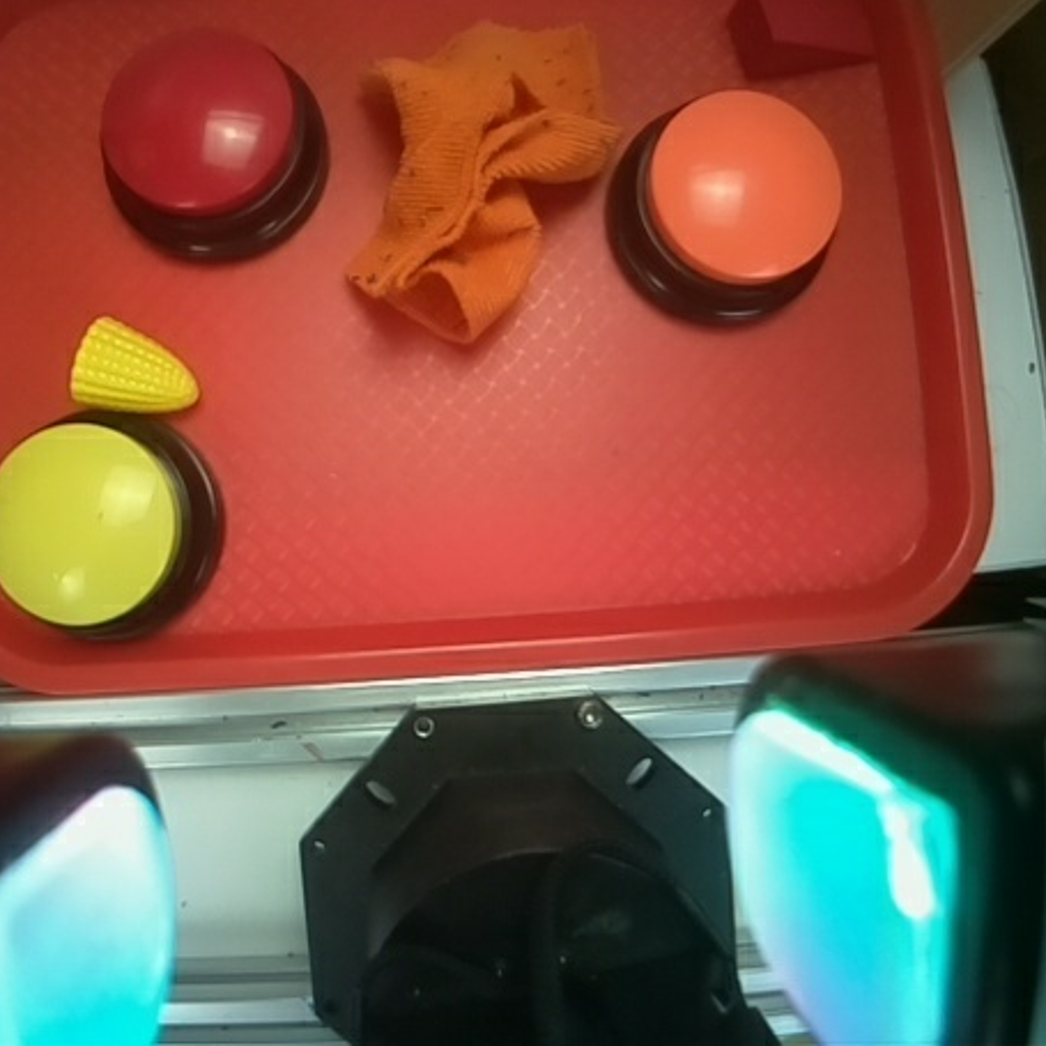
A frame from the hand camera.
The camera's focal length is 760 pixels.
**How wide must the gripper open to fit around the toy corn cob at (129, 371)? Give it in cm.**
Around 2.9 cm, I'd say.

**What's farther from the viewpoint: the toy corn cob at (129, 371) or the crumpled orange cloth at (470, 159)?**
That would be the toy corn cob.

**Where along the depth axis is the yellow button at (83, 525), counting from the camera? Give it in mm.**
The yellow button at (83, 525) sits about 248 mm away.

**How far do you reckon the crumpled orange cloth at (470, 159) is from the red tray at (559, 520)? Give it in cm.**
Approximately 13.4 cm.

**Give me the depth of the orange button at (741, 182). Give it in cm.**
26.0 cm.

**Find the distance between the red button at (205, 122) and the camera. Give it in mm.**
Close to 262 mm.

